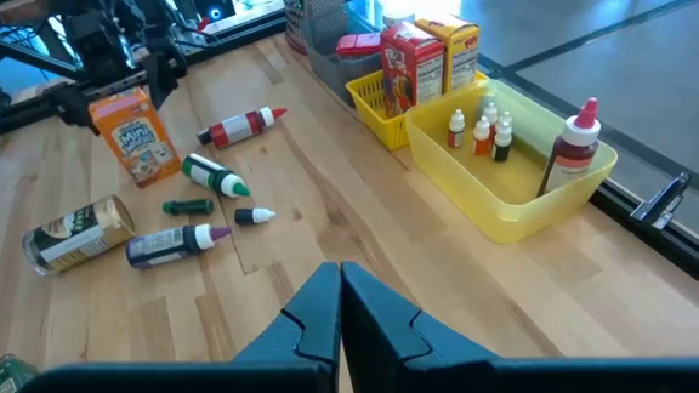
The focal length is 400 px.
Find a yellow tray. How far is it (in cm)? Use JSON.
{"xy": [452, 167], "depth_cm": 39.9}
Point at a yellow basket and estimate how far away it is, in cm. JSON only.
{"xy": [365, 89], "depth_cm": 54.3}
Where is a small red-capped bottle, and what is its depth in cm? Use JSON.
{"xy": [575, 144], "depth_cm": 34.8}
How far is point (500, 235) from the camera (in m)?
0.38
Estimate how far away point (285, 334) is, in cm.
6.6
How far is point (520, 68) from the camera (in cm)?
206.5
